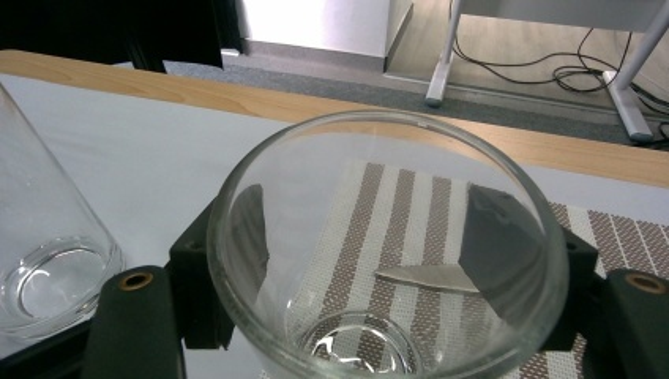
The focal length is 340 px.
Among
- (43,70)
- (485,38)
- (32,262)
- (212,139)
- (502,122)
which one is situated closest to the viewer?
(32,262)

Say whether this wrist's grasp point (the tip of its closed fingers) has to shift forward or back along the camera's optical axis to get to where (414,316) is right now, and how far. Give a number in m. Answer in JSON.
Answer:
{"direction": "forward", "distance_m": 0.026}

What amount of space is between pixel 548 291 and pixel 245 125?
24.3 cm

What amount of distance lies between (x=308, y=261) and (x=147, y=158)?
6.58 inches

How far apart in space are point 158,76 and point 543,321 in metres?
0.407

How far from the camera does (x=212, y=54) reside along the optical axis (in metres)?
1.278

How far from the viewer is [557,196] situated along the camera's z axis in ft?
0.698

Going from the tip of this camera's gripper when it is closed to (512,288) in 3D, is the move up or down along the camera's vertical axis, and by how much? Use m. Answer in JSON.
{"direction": "down", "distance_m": 0.017}

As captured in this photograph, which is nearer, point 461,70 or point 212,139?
point 212,139

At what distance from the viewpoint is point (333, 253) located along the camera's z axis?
5.77 inches

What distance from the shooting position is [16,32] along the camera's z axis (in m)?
1.019

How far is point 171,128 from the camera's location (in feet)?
0.882

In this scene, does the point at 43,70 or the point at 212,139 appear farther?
the point at 43,70

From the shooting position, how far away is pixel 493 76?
5.222 ft

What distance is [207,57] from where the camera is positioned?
1.290 metres

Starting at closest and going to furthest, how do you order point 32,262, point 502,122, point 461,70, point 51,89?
point 32,262 < point 51,89 < point 502,122 < point 461,70

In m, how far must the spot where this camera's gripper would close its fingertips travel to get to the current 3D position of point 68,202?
0.120

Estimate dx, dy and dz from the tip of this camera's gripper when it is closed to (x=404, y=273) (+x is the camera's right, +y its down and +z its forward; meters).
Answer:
(0.022, 0.030, 0.034)

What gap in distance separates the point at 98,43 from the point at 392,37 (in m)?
1.231

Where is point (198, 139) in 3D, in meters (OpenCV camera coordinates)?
(-0.102, -0.037, 0.258)

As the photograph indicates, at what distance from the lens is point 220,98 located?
0.335 meters

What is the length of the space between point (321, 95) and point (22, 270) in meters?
1.449

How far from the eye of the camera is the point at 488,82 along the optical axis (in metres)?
1.556

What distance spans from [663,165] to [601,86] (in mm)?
1646

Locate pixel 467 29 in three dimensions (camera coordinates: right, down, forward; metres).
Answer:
(0.770, -0.911, 1.950)

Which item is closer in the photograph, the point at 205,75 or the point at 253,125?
the point at 253,125

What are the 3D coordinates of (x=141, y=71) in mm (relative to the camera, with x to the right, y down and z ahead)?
(-211, -128, 375)
